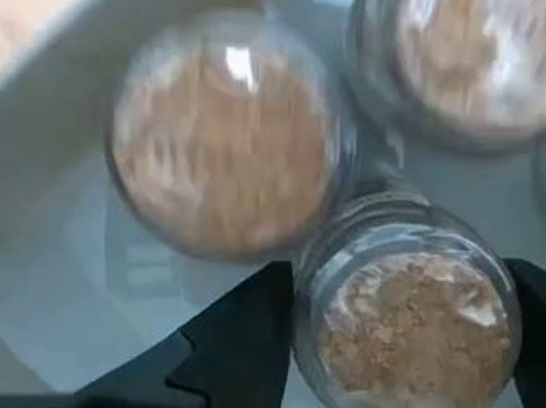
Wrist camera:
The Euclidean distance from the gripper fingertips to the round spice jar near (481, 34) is 5 cm.
